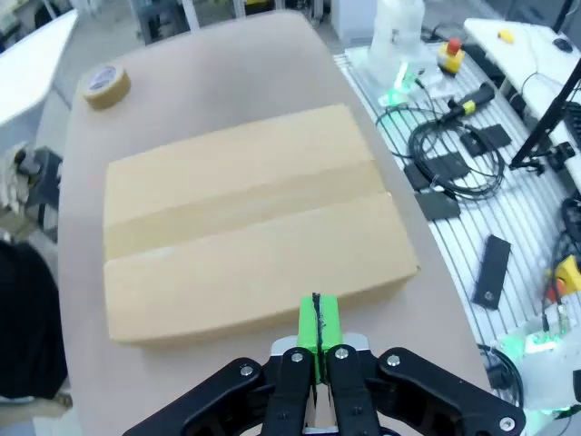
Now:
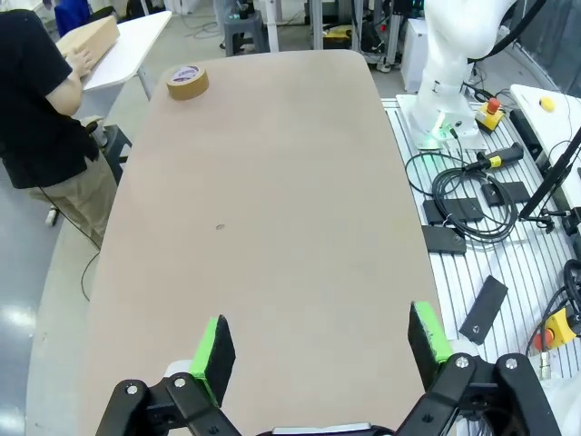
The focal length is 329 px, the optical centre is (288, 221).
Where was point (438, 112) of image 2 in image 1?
[399, 62]
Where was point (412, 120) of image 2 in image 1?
[369, 75]
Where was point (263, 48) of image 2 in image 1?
[182, 27]
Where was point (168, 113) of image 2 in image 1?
[92, 129]
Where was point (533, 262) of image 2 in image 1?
[528, 210]
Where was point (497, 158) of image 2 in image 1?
[471, 103]
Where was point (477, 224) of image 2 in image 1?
[465, 181]
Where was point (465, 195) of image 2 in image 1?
[446, 151]
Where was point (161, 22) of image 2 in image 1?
[68, 25]
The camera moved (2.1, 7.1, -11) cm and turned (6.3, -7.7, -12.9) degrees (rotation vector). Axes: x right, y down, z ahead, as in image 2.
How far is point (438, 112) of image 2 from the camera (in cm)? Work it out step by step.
Same point in image 1: (399, 62)
Lens distortion: too large to triangulate
Estimated depth ≈ 78.9 cm
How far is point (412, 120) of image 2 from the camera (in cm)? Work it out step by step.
Same point in image 1: (369, 75)
Lens distortion: too large to triangulate
Estimated depth ≈ 89.6 cm
